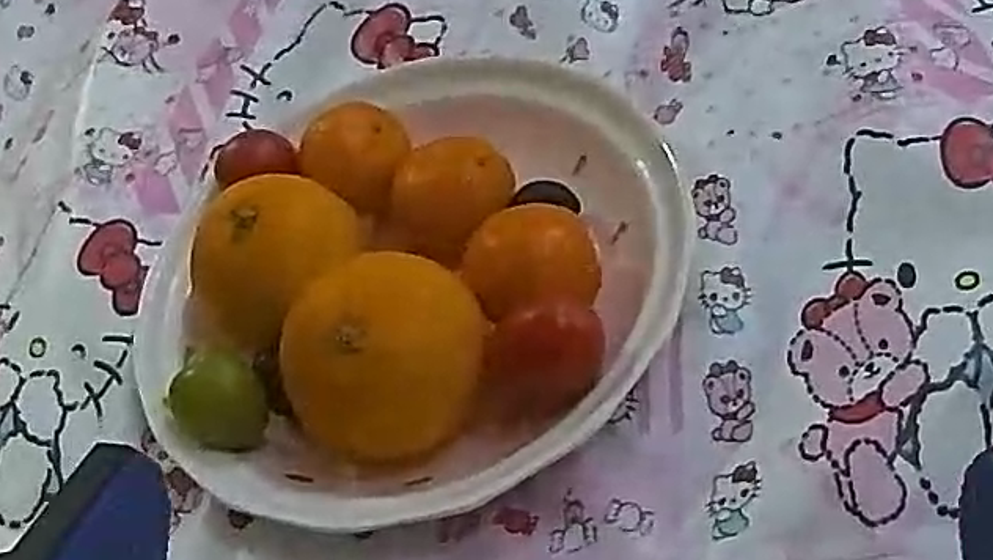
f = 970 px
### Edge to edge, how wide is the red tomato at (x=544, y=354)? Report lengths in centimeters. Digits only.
3.4

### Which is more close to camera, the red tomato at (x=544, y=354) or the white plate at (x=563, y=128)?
red tomato

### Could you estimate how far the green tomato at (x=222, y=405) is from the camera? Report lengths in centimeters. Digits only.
28.1

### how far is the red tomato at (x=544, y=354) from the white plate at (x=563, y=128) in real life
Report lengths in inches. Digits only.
4.5

